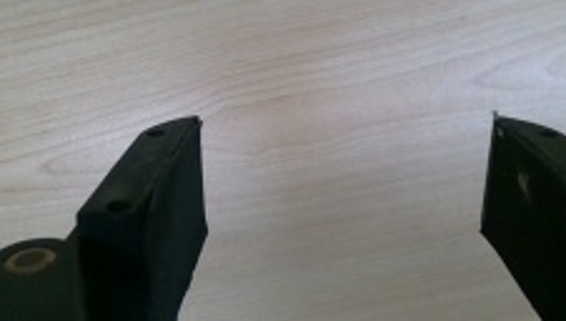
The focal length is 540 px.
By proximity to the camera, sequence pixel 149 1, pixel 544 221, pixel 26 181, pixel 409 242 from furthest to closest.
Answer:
1. pixel 409 242
2. pixel 26 181
3. pixel 149 1
4. pixel 544 221

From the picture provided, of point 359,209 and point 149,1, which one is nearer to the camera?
point 149,1

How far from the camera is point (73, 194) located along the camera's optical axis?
0.240 meters

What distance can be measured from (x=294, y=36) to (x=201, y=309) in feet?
0.450

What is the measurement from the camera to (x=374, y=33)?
219 mm

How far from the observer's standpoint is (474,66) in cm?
22.6

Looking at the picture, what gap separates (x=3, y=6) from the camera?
208 millimetres

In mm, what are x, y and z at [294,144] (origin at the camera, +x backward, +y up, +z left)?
(-235, 7, -5)

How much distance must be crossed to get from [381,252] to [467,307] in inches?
2.20

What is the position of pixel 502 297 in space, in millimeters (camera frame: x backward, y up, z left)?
(-272, -68, -109)

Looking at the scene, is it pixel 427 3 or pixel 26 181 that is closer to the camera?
pixel 427 3

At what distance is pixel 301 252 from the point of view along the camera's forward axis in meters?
0.256

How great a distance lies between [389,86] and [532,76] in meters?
0.062

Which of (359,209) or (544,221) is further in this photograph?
(359,209)

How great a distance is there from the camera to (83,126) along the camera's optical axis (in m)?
0.228

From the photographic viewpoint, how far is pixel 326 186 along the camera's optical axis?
9.60 inches

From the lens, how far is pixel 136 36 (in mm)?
215

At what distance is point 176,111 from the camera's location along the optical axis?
227 mm

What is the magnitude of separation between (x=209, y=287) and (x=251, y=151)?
0.234 feet

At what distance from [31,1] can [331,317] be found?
0.195 m

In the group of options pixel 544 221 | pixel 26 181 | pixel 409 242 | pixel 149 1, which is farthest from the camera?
pixel 409 242

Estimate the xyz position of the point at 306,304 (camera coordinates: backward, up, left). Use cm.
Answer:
(-26.7, -6.9, -1.2)

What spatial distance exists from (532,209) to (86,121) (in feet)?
0.614
